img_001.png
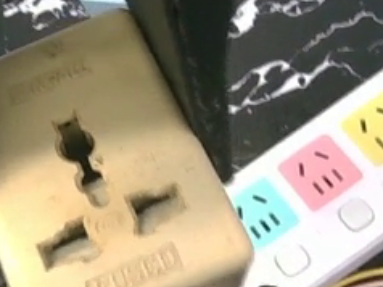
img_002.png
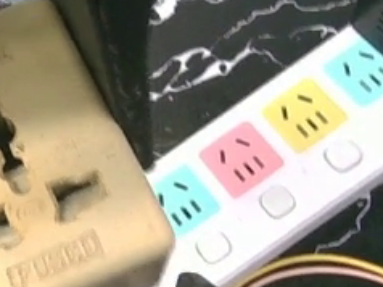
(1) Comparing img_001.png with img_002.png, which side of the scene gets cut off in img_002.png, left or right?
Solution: left
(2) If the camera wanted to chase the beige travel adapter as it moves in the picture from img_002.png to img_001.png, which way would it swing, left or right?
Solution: right
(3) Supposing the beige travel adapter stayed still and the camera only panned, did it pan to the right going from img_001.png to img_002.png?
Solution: yes
